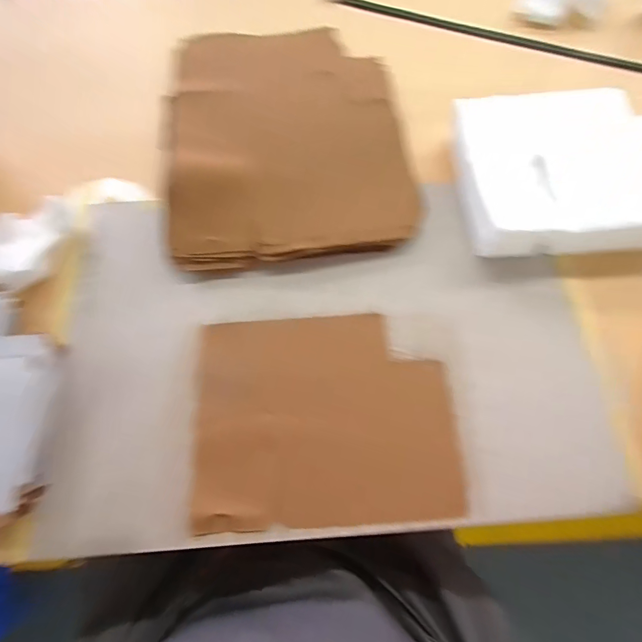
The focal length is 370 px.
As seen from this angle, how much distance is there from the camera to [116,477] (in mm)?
343

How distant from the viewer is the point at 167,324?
38.4 cm

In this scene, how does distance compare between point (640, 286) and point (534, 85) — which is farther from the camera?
point (534, 85)

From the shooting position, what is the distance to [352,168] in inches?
16.78

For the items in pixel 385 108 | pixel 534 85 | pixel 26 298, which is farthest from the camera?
pixel 534 85

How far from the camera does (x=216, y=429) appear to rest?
35.5cm

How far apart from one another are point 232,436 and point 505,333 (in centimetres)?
30.4

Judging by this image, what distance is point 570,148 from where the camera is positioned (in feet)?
1.282

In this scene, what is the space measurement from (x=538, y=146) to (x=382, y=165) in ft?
0.537

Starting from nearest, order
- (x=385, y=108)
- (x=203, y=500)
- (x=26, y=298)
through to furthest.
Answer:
(x=203, y=500)
(x=26, y=298)
(x=385, y=108)

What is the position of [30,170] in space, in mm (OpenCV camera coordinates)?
(-406, -210, 513)

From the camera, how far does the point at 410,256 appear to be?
16.19 inches

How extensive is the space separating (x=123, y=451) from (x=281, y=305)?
0.205 meters

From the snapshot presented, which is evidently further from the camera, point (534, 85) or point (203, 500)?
point (534, 85)

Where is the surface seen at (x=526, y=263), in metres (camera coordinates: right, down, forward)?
(0.226, -0.063, 0.413)

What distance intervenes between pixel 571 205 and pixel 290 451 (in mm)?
370

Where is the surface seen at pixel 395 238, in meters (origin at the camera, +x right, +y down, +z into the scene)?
(0.083, -0.092, 0.413)

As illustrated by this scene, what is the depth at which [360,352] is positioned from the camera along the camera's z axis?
0.384 meters

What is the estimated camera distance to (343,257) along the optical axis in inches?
16.24

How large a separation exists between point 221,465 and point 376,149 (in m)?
0.379

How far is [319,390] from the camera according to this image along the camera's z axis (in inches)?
14.79

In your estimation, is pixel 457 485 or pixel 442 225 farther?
pixel 442 225

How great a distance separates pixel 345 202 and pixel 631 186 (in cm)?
28.8
